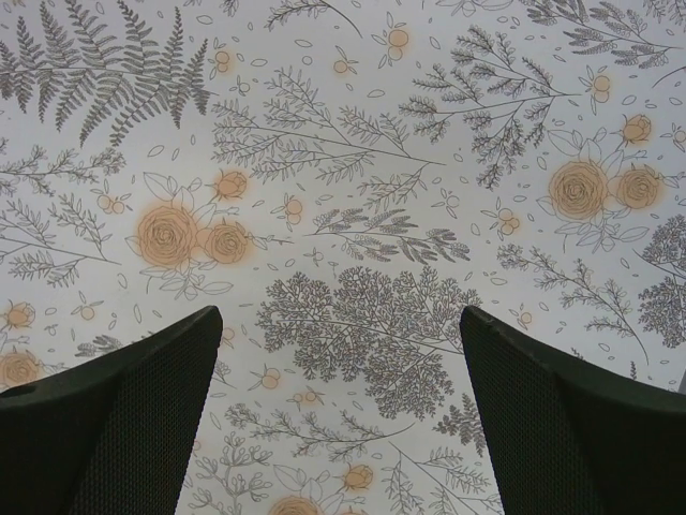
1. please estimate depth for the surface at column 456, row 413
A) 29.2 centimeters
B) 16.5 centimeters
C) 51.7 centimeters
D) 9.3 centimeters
A
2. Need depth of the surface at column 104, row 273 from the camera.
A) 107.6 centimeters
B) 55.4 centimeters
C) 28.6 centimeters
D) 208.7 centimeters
C
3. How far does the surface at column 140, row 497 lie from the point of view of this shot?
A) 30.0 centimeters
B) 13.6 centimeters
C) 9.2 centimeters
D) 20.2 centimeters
C
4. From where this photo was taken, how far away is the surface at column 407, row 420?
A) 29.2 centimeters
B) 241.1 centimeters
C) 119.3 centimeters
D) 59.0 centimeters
A
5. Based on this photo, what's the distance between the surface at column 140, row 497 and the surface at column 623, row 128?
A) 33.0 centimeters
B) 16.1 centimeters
A
